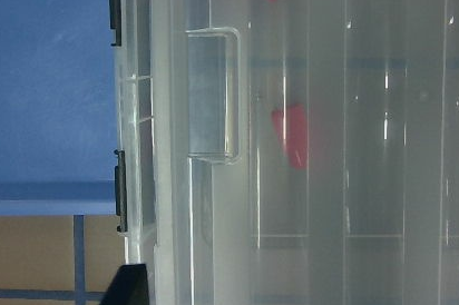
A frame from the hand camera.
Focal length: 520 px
What tool-frame translation puts the tip on the tray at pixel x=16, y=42? Use a full sentence.
The move that takes the tool tip to the tray, in its own frame, is 9.9 inches to the left, 2.4 inches up and 13.4 inches forward.
